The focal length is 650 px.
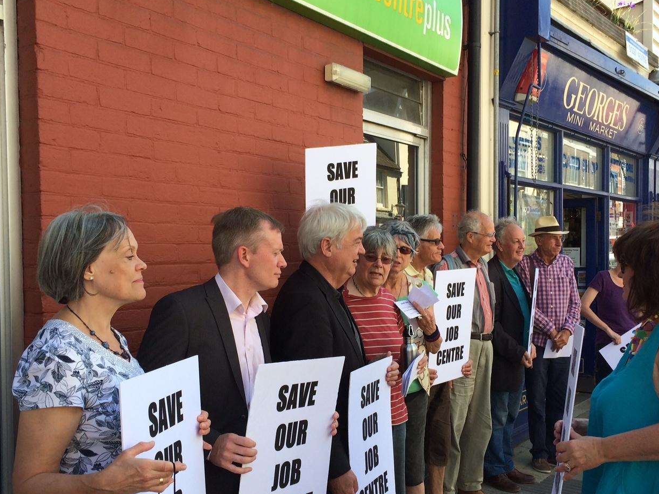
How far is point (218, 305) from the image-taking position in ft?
8.40

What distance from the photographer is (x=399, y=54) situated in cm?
493

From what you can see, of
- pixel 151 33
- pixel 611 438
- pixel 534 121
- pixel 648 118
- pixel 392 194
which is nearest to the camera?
pixel 611 438

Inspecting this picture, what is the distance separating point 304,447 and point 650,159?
32.7 ft

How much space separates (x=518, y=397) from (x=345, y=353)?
2756 millimetres

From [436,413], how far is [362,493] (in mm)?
1418

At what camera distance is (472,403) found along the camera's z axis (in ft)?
15.6

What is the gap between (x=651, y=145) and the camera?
10.5 m

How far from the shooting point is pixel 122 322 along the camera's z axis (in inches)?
119

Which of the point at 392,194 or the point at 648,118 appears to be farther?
the point at 648,118

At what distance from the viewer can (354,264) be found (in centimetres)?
317

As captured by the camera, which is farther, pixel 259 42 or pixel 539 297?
pixel 539 297

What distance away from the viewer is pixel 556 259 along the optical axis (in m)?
5.59

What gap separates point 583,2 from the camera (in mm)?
8180

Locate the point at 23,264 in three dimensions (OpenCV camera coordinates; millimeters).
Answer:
(-1279, 74, 2721)

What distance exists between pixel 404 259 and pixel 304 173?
0.87 metres

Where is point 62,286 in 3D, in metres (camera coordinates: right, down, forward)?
(-0.83, 0.12, 2.03)

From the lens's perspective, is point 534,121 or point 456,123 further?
point 534,121

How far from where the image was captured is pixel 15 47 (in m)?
2.70

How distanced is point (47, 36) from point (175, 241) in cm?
110

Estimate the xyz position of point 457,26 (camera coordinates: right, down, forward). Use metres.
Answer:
(1.10, -1.90, 5.52)

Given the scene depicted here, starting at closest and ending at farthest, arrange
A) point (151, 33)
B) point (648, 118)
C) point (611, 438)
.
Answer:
1. point (611, 438)
2. point (151, 33)
3. point (648, 118)

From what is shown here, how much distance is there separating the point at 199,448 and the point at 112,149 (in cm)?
148
